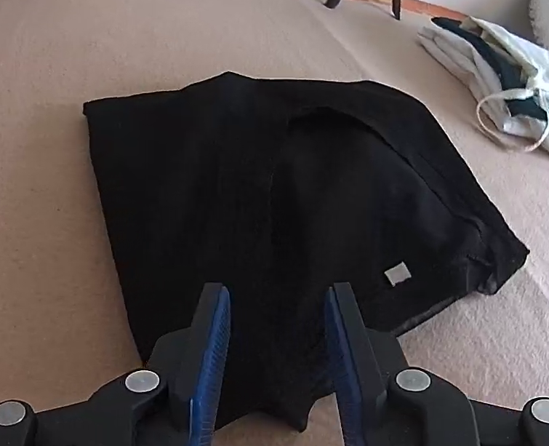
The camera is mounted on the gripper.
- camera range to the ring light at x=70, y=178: No ring light in this image.
- black garment pixel: x=272, y=193
